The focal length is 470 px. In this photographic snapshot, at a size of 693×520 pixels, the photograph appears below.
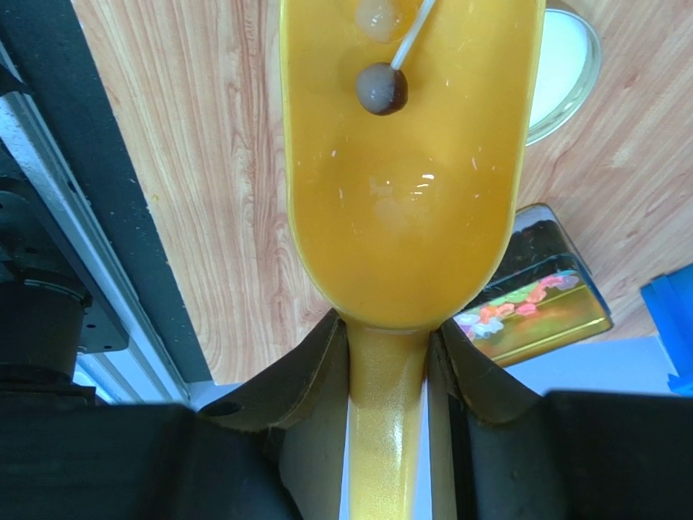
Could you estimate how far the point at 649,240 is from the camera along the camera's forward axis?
0.393 meters

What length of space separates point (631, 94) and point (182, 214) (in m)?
0.269

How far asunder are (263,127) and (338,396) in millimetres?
171

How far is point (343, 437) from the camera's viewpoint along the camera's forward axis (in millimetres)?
114

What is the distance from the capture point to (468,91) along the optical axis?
4.30 inches

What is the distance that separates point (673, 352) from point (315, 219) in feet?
1.530

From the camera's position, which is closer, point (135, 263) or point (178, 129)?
point (178, 129)

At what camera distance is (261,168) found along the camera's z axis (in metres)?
0.262

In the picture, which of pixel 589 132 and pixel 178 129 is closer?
pixel 178 129

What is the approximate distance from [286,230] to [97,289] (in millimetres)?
137

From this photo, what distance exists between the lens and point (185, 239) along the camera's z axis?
307 millimetres

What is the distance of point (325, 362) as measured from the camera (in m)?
0.095

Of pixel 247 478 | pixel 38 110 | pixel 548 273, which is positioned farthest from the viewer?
pixel 548 273

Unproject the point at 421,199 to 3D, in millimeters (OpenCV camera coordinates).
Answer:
(20, -15, 119)

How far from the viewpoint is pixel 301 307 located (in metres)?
0.407

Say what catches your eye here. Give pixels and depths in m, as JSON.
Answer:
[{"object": "yellow scoop", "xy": [406, 217], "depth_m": 0.119}]

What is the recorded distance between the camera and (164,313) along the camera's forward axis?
420mm

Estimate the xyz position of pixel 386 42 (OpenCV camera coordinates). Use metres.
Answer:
(0.009, -0.050, 0.107)
